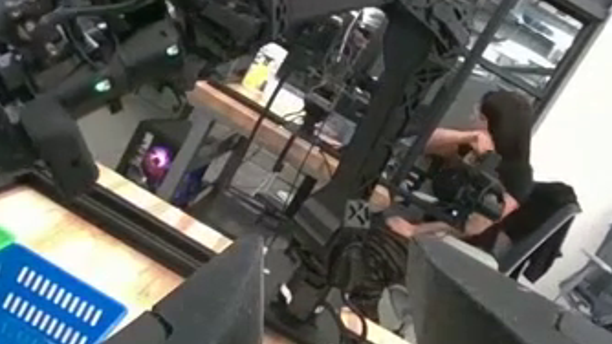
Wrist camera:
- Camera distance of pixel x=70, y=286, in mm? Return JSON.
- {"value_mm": 481}
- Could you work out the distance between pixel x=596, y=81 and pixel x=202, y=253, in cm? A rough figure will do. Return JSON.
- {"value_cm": 361}
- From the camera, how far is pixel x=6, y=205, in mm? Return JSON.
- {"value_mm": 634}
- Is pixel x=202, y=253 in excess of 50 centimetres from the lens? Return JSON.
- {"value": true}
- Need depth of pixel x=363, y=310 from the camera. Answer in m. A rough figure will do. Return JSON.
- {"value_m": 0.72}
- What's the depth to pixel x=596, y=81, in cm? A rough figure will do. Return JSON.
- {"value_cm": 373}
